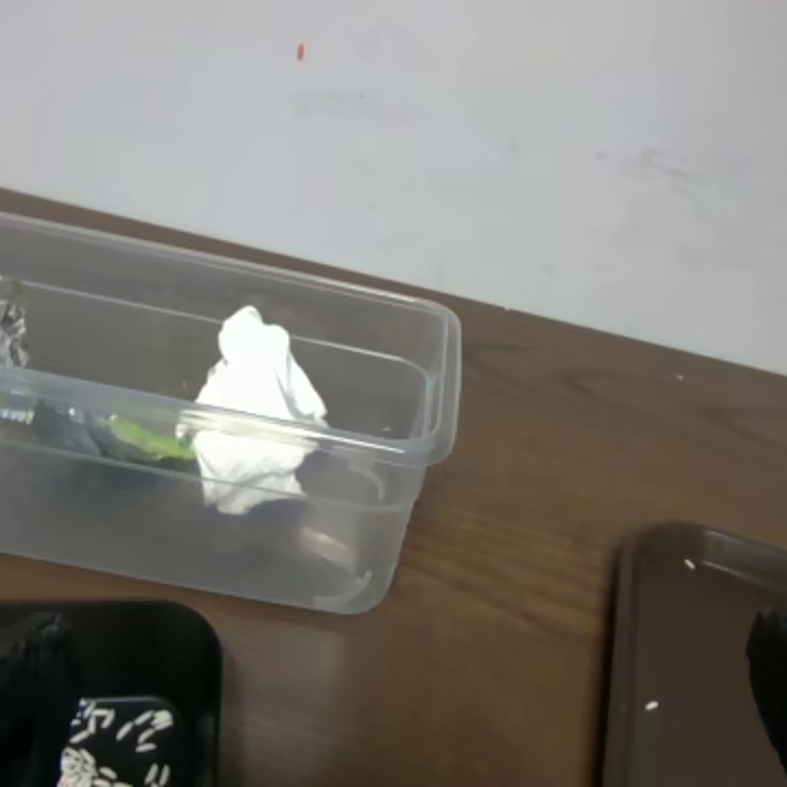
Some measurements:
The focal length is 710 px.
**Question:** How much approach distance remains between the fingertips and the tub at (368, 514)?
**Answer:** 15.0 centimeters

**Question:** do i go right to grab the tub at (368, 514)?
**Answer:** No

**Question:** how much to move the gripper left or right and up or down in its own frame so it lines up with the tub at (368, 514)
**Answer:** Left by 1.9 centimeters; down by 8.6 centimeters

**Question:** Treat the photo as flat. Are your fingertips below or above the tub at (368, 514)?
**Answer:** Below

